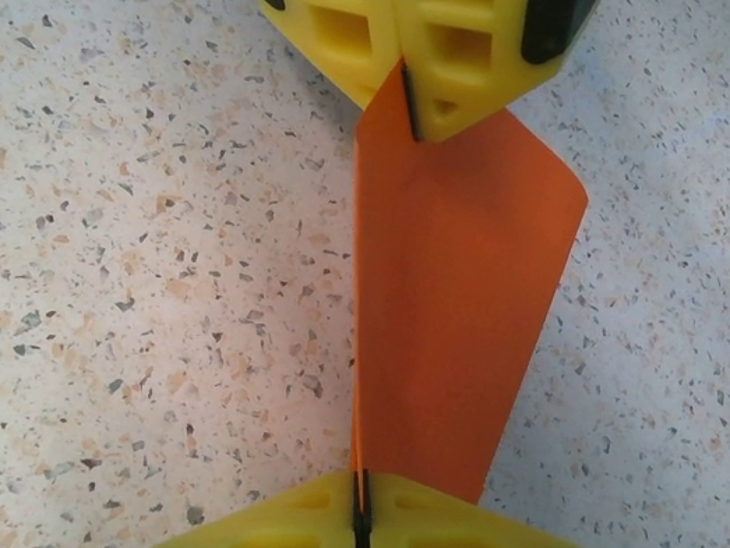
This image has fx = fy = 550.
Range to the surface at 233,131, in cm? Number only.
13.7
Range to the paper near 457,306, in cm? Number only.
13.7
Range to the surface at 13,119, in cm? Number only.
11.8
